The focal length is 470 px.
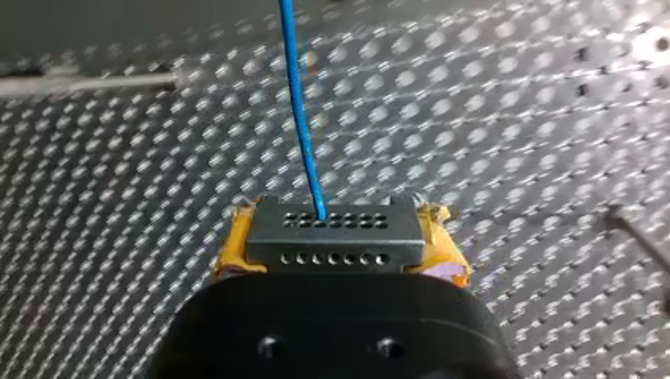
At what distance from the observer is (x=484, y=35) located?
27.8cm

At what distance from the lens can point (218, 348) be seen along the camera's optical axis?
71 millimetres

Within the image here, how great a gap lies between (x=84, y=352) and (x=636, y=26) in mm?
488

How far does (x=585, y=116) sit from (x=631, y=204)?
2.43 inches

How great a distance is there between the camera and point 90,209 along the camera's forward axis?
0.381m

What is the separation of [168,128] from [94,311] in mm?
187

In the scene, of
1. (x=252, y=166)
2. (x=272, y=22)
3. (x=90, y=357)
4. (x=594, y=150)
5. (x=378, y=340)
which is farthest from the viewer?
(x=90, y=357)

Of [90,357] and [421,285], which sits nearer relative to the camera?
[421,285]

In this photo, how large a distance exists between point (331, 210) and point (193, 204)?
0.259 m

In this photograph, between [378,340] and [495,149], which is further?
[495,149]

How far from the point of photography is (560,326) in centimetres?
32.0

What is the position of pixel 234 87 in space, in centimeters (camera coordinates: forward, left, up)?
(32.3, 6.8, 7.4)

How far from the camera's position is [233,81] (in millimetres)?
322

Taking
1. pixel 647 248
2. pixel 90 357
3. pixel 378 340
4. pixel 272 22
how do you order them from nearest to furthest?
pixel 378 340 → pixel 647 248 → pixel 272 22 → pixel 90 357

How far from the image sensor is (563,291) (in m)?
0.312

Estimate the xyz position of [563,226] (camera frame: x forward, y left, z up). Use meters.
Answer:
(0.300, -0.145, -0.020)

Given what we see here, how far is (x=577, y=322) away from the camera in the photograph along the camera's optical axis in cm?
31.6

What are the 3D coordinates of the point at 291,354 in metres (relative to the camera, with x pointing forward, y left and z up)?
(0.071, 0.006, -0.024)

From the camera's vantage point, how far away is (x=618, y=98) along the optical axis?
272 mm

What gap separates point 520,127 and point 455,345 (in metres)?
0.245

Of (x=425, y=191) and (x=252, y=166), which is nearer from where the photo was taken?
(x=425, y=191)

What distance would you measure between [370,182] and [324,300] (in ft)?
0.799

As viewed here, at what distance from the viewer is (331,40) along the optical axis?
0.982ft
